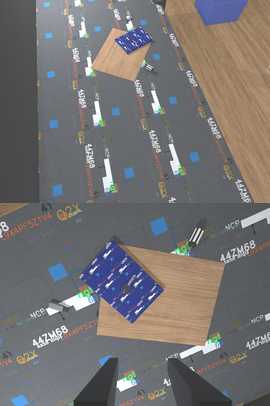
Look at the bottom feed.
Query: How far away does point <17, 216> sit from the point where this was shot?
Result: 332 mm
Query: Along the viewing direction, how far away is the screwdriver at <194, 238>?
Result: 349 mm
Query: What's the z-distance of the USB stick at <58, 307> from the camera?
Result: 367 mm
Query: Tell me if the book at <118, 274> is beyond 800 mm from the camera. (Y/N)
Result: N
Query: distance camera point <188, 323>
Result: 412 mm
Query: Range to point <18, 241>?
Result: 341 mm
